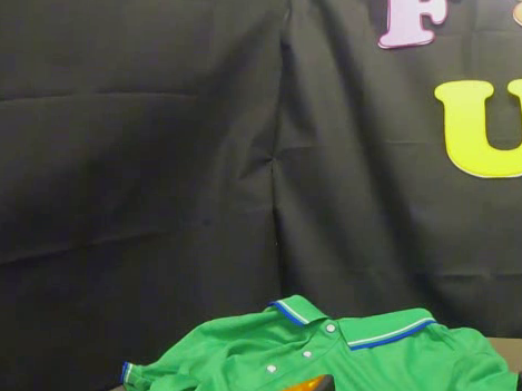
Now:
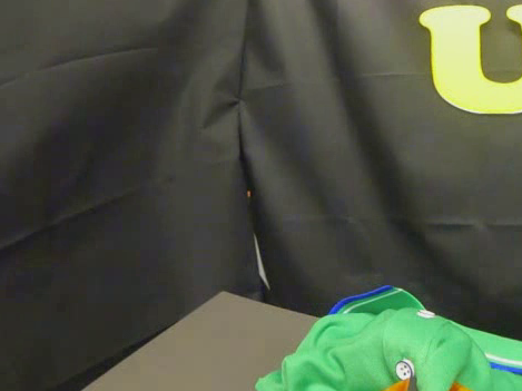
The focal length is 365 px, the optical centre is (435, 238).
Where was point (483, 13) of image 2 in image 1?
[488, 88]
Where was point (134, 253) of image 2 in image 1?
[168, 286]
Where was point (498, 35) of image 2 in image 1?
[500, 107]
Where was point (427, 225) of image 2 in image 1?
[440, 275]
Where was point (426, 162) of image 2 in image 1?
[440, 219]
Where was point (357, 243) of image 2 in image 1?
[376, 292]
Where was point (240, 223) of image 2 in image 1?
[268, 269]
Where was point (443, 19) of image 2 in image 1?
[454, 93]
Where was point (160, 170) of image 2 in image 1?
[200, 213]
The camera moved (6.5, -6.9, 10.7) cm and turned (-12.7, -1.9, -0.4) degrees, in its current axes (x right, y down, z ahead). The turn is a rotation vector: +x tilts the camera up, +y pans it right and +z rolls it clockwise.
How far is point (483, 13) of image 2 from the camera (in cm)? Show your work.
In image 1: (488, 88)
Lens distortion: too large to triangulate
Estimated depth ≈ 69.2 cm
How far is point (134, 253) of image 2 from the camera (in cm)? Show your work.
In image 1: (168, 286)
Lens distortion: too large to triangulate
Estimated depth ≈ 60.0 cm
